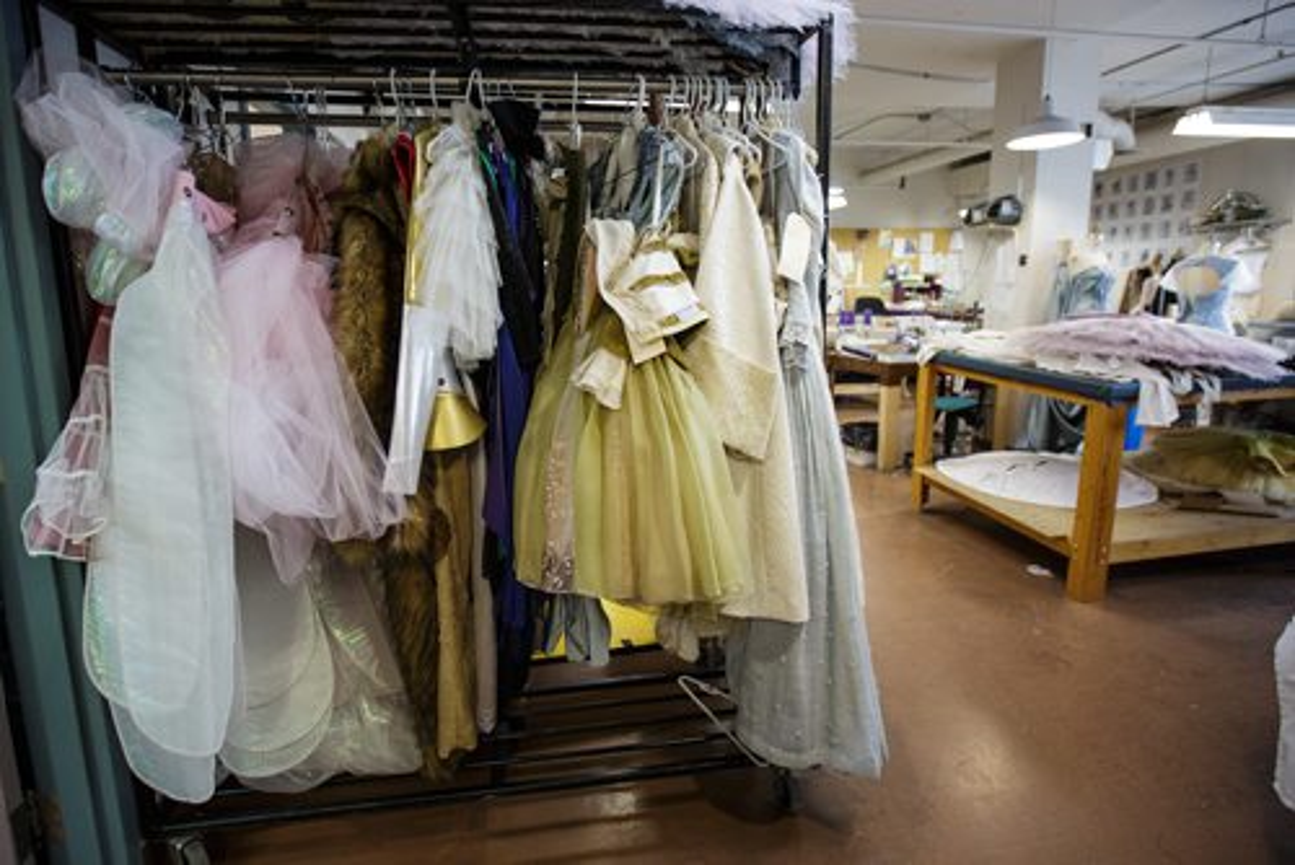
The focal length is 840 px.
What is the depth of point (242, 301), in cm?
170.1
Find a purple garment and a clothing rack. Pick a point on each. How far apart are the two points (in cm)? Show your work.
Purple garment: at (508, 431), depth: about 186.1 cm
Clothing rack: at (426, 94), depth: about 206.5 cm
Difference across the image: about 86.4 cm
Depth difference = 206.5 - 186.1 = 20.4 cm
Total distance = sqrt(difference across the image^2 + depth difference^2) = sqrt(86.4^2 + 20.4^2) = 88.8 cm
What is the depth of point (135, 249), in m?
1.666
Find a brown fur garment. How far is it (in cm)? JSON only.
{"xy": [376, 394], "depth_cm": 178.1}
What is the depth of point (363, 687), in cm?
198.3
